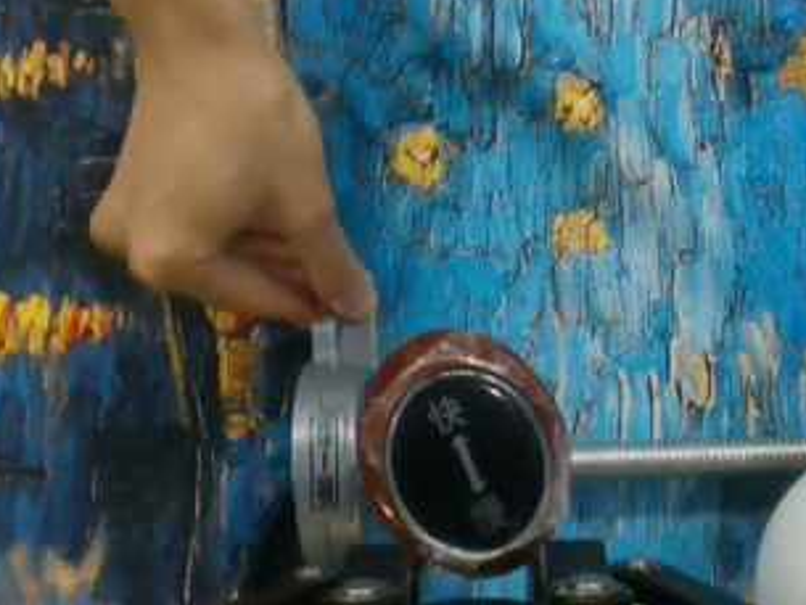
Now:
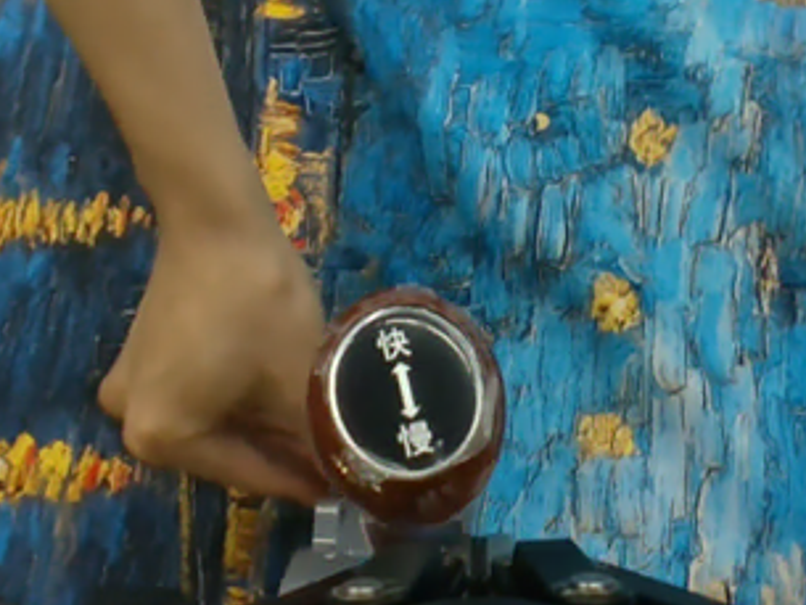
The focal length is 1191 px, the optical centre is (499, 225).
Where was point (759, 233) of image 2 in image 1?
[710, 21]
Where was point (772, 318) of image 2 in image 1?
[729, 102]
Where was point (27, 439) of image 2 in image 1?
[1, 297]
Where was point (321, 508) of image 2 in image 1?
[317, 326]
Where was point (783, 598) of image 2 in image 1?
[759, 362]
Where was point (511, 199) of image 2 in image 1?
[464, 9]
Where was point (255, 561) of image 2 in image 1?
[251, 388]
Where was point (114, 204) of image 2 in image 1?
[53, 52]
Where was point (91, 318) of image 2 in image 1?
[47, 170]
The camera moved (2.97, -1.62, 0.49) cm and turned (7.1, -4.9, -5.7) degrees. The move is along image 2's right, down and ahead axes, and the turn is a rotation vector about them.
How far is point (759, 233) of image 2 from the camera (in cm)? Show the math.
Same point in image 1: (710, 21)
Lens distortion: small
Corrected for the turn = (710, 21) rotated by (-7.1, 4.9, 5.7) degrees = (826, 195)
Parallax in x = 826 − 759 = 67 px
Pixels from centre = 826 − 499 = 327 px
Depth = (focal length × move right − pixels from centre × move ahead) ÷ parallax = (1191 × 2.97 − 327 × 0.49) ÷ 67 = (3537.27 − 160.23) ÷ 67 = 3377.04 ÷ 67 = 50.4 cm
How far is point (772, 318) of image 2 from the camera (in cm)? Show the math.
Same point in image 1: (729, 102)
Lens distortion: small
Corrected for the turn = (729, 102) rotated by (-7.1, 4.9, 5.7) degrees = (839, 278)
Parallax in x = 839 − 772 = 67 px
Pixels from centre = 839 − 499 = 340 px
Depth = (focal length × move right − pixels from centre × move ahead) ÷ parallax = (1191 × 2.97 − 340 × 0.49) ÷ 67 = (3537.27 − 166.6) ÷ 67 = 3370.67 ÷ 67 = 50.3 cm
